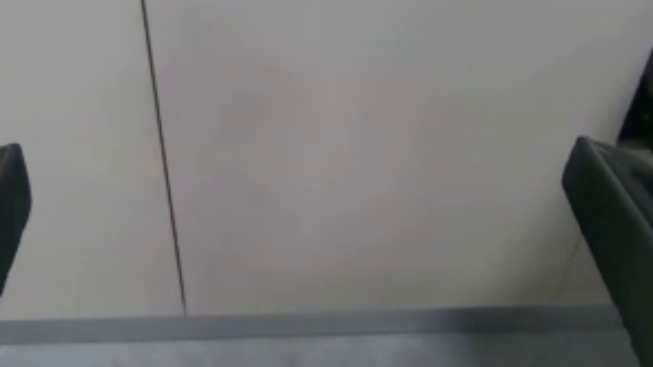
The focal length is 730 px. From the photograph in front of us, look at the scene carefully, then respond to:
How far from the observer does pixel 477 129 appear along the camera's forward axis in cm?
63.1

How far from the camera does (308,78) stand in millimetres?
576

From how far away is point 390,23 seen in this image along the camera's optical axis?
0.552 m

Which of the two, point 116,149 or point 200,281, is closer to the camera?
point 116,149

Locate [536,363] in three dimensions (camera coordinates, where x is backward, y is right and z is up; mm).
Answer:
(-859, 241, -210)

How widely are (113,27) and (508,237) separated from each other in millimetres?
428

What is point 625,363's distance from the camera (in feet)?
2.866

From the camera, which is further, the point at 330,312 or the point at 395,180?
the point at 330,312

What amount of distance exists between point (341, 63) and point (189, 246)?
23.9 cm

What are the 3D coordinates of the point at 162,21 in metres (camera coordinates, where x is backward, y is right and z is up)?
(-0.527, -0.123, 0.121)

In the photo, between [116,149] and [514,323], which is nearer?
[116,149]

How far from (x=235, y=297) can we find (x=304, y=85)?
265 mm

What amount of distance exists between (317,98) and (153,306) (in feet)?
0.981

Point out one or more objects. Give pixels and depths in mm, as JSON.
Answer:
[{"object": "cabinet doors", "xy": [428, 36], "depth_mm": 565}]

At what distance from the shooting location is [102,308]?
0.729m

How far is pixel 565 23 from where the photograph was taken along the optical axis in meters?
0.572

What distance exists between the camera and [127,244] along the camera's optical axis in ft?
2.202

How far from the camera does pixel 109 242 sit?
0.669 metres
